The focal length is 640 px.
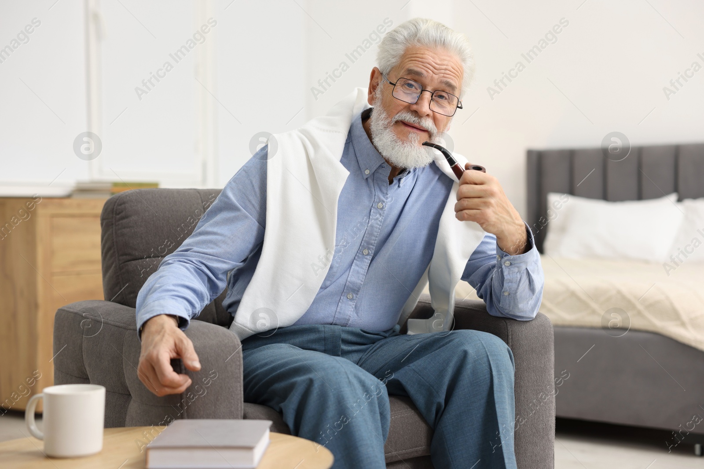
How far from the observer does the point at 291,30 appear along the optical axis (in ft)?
13.6

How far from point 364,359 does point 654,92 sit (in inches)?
120

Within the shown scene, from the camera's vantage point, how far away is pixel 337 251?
1.45 m

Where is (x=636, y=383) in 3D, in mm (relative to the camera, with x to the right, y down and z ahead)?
(1002, 523, 2240)

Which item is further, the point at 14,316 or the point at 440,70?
the point at 14,316

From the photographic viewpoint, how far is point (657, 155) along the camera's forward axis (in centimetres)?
359

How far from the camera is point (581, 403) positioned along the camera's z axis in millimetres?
2314

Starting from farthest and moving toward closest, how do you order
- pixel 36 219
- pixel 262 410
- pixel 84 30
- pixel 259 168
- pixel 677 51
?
1. pixel 677 51
2. pixel 84 30
3. pixel 36 219
4. pixel 259 168
5. pixel 262 410

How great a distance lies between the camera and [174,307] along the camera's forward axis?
110 cm

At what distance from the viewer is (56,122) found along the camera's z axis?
2941 mm

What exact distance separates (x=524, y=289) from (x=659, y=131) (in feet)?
9.23

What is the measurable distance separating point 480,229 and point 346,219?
0.31 metres

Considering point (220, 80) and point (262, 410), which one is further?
point (220, 80)

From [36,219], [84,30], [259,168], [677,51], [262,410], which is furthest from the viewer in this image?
[677,51]

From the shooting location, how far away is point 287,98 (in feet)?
13.8

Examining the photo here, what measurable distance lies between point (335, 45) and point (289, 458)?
11.5 feet

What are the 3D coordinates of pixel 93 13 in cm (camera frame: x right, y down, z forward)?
(-126, -107, 309)

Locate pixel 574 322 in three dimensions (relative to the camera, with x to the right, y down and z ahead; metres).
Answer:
(0.81, 0.32, 2.31)

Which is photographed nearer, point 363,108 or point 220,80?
point 363,108

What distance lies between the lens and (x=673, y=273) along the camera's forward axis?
2.59 meters

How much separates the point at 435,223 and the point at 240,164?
107 inches

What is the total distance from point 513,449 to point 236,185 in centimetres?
79

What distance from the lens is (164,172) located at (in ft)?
11.7
